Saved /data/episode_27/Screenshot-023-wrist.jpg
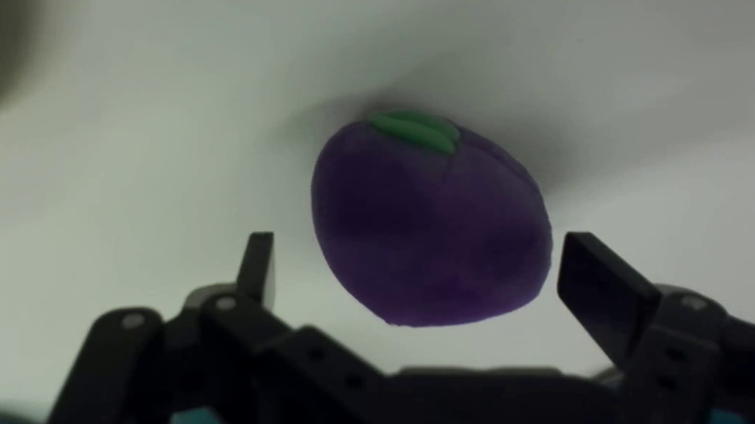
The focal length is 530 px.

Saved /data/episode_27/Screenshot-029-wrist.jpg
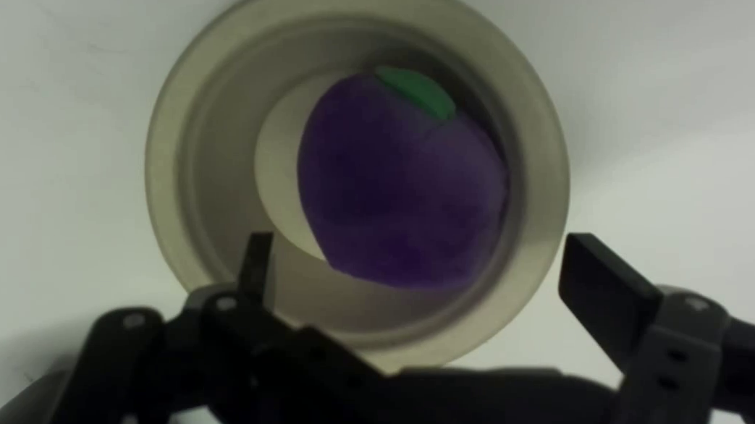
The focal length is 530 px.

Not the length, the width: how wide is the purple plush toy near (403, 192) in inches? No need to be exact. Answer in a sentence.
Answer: For the purple plush toy near (403, 192), the width is 3 inches.
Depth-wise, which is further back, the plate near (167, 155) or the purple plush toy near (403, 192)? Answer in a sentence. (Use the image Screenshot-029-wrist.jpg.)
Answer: Between the plate near (167, 155) and the purple plush toy near (403, 192), the more distant from the lens is the plate.
